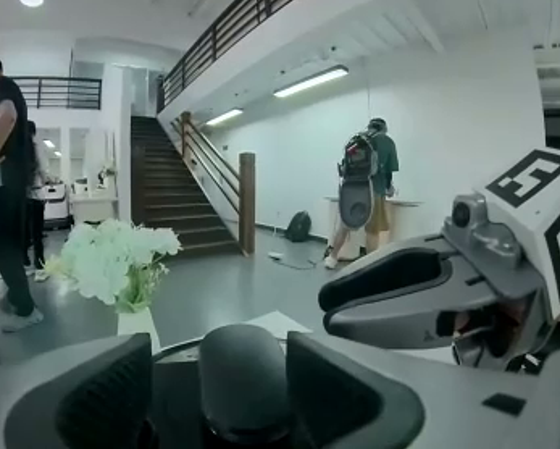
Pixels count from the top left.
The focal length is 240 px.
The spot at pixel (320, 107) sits 3523 mm from the camera.
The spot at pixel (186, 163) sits 4231 mm from the camera.
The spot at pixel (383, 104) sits 2887 mm from the camera.
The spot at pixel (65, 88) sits 3897 mm from the camera.
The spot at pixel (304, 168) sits 3869 mm from the camera.
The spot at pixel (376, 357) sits 86 mm from the camera.
